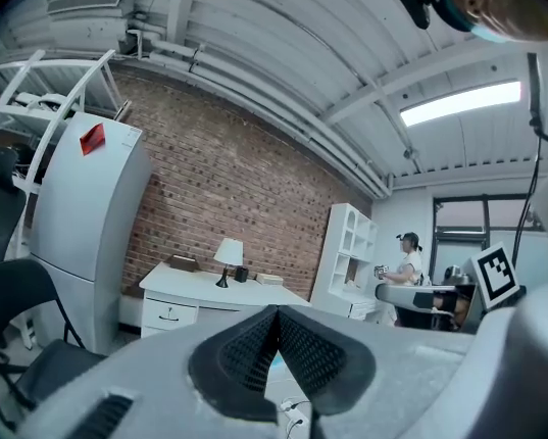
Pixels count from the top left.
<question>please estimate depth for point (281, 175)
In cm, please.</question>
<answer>179.6 centimetres.</answer>
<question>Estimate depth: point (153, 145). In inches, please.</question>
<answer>44.4 inches.</answer>
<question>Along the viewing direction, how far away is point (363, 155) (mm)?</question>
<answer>2277 millimetres.</answer>
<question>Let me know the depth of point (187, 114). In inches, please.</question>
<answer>50.2 inches.</answer>
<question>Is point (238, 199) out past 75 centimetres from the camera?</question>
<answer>Yes.</answer>
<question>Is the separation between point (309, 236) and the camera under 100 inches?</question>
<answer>Yes.</answer>
